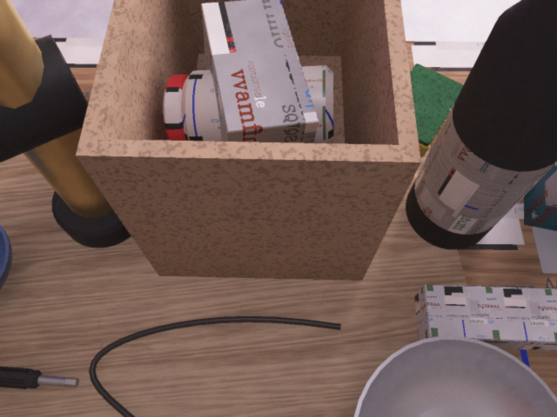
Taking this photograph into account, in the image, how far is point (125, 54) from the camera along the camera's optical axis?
1.087ft

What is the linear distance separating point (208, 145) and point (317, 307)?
0.24 metres

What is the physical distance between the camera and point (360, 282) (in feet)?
1.56

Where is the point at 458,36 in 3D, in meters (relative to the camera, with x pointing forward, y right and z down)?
(1.664, 0.615, -0.588)

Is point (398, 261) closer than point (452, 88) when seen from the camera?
Yes

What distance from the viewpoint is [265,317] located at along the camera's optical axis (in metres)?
0.46

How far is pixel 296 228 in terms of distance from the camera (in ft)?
1.21

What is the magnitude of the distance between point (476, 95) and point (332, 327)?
9.45 inches

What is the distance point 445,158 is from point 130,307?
0.32 metres

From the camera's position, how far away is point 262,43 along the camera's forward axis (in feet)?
1.23

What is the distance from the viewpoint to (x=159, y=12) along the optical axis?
0.42 metres

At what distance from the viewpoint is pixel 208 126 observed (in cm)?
38.8

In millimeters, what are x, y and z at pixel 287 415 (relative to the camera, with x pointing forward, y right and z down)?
(423, 8, 181)

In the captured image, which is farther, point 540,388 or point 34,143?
point 540,388

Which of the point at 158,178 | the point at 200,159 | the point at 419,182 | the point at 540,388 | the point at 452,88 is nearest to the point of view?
the point at 200,159

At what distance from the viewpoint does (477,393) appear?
16.68 inches

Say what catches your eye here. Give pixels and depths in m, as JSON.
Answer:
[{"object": "box", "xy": [257, 73], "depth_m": 0.361}]

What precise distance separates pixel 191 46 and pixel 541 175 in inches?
15.26
